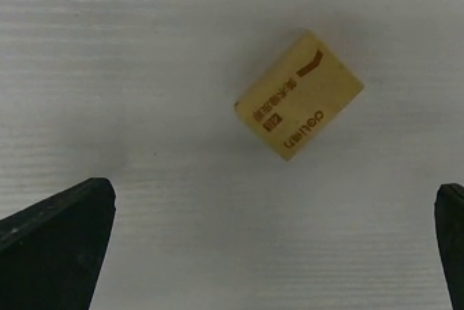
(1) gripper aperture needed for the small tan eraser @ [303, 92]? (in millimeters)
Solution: Just about 31 mm.
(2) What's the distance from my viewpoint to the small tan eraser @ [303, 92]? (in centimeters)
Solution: Depth: 15.1 cm.
